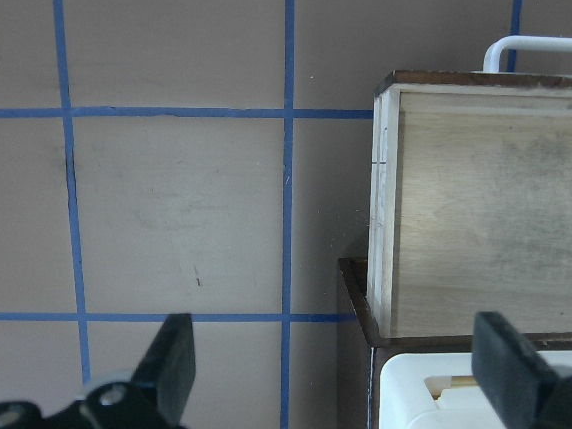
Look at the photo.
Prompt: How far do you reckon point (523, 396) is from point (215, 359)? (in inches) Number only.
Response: 19.4

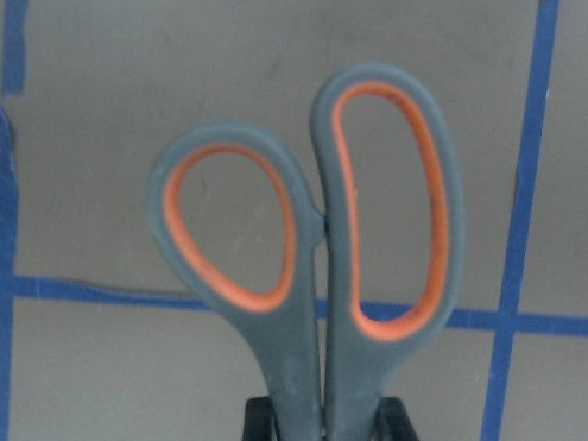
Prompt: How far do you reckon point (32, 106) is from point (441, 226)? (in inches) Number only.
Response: 7.5

